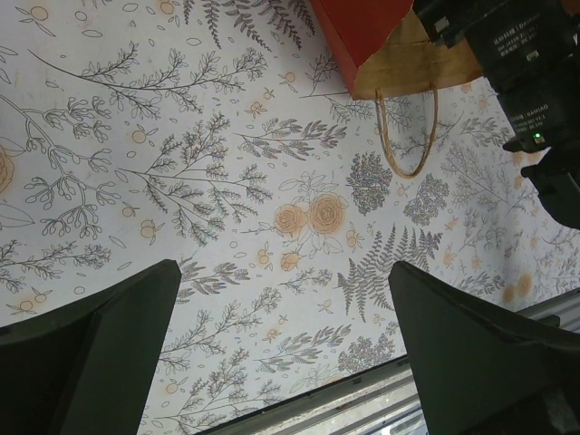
The estimated depth of the spot at (377, 219) from the camera is 371 millimeters.
From the viewpoint of this photo, the spot at (165, 37) is 250 millimeters away.
Between the spot at (255, 152) and the spot at (414, 206), the nearer to the camera turns out to be the spot at (255, 152).
From the lens, the spot at (283, 272) is about 325 millimeters away.
Taking depth into account, the spot at (414, 206) and the spot at (283, 272) are 174 millimeters apart.
